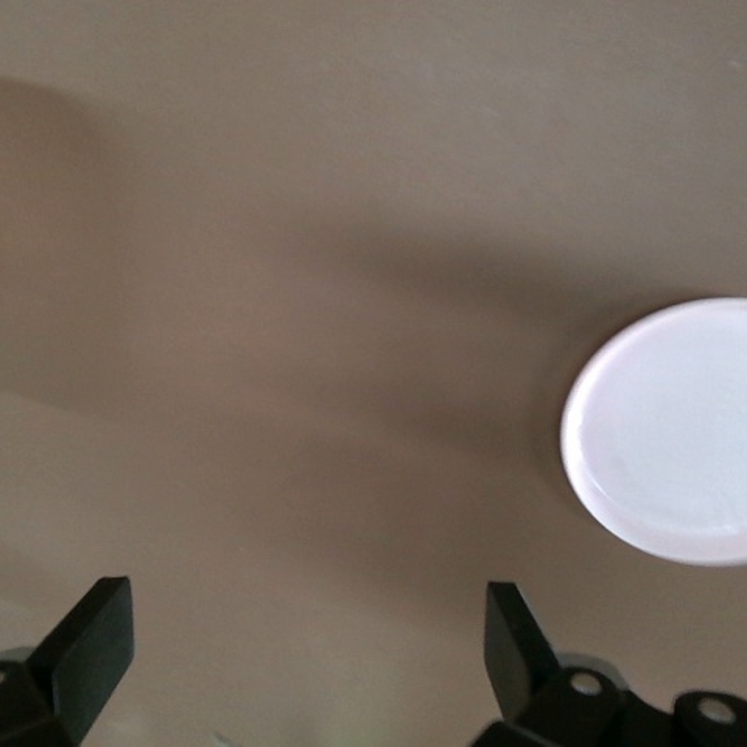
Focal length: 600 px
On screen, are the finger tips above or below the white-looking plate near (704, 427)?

below

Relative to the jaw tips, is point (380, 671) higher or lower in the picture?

lower

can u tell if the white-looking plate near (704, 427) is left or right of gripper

right

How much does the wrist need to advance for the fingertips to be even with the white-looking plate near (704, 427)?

23.3 cm

